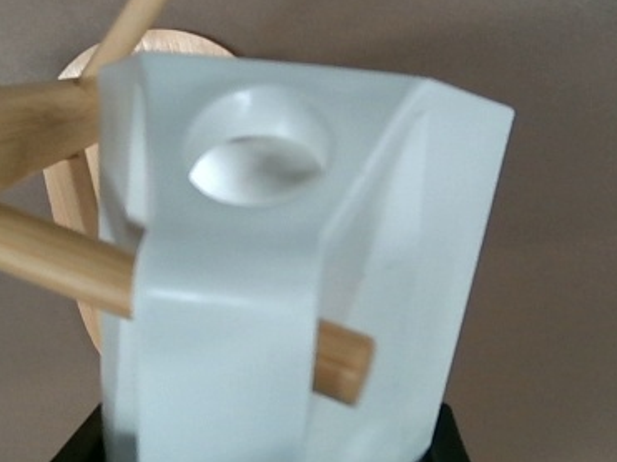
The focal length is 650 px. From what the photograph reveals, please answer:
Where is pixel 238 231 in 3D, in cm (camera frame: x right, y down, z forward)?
(-1.0, 0.0, 9.6)

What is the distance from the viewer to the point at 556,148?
36.6 cm

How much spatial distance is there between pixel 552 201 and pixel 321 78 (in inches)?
11.52

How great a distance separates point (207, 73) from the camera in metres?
0.115

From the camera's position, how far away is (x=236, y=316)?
89 millimetres

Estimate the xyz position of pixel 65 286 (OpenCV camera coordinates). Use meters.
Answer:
(-0.035, 0.008, 0.092)

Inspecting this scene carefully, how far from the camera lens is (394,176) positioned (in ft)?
0.382

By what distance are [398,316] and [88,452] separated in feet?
0.223

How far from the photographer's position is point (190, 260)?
0.090 m

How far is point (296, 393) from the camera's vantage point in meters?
0.093

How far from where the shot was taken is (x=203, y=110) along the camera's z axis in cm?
10.9

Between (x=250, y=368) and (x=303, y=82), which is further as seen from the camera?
(x=303, y=82)

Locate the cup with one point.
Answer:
[273, 336]

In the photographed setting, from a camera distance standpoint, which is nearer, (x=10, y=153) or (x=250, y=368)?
(x=250, y=368)

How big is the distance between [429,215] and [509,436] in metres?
0.335

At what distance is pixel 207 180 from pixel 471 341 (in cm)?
31.7

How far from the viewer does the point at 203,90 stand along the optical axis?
0.112 m

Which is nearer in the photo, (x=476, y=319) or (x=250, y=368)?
(x=250, y=368)
